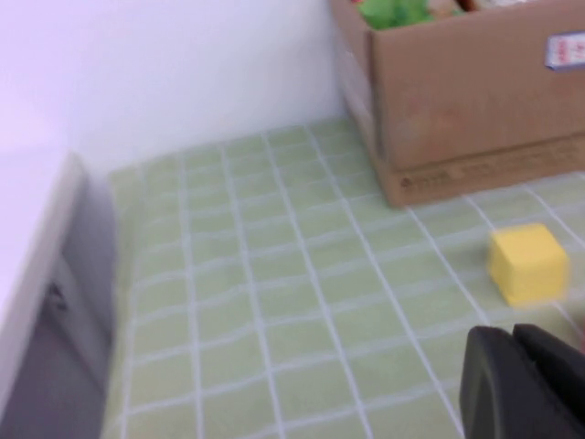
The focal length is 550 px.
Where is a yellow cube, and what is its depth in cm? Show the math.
Pixel: (529, 263)
Endpoints: (488, 271), (569, 258)
Size in pixels = sqrt((569 - 488)**2 + (271 - 258)**2) = 82 px
True size ~ 5.2 cm
Depth = focal length * true size / size in pixels = 550 * 5.2 / 82 = 34.9 cm
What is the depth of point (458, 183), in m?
0.453
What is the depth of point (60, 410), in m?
0.805
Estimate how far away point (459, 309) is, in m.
0.367
